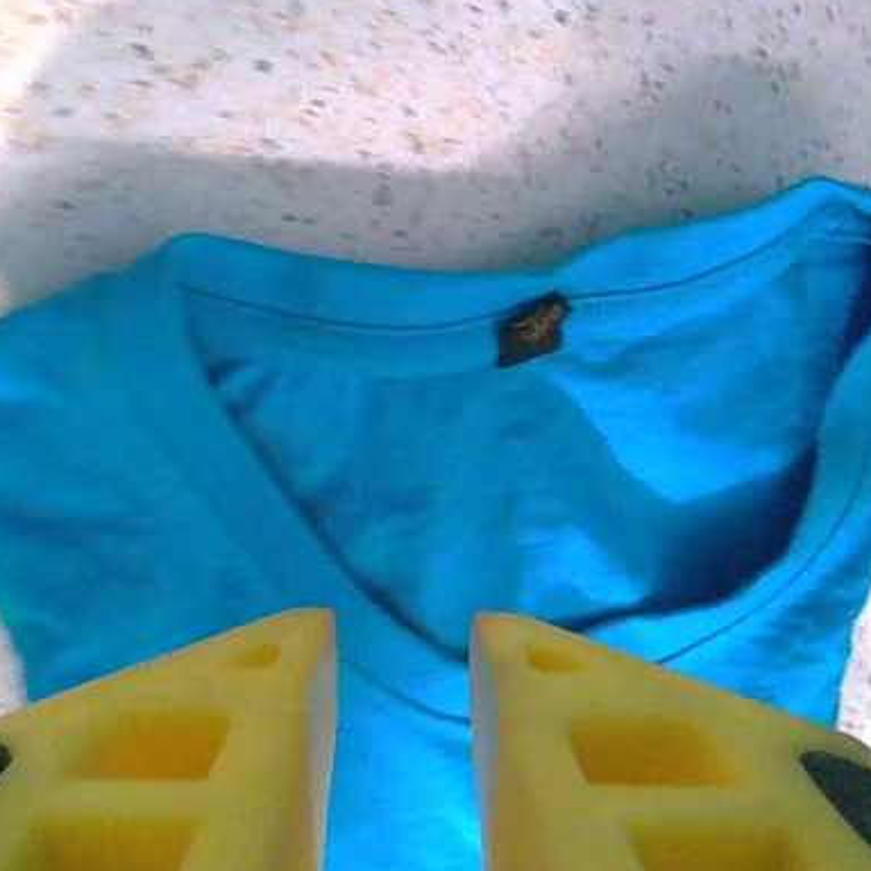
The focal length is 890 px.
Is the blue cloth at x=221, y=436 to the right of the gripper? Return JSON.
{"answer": false}

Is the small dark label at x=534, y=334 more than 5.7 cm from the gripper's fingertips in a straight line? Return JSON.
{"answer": true}

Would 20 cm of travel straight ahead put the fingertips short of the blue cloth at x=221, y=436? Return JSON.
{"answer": false}

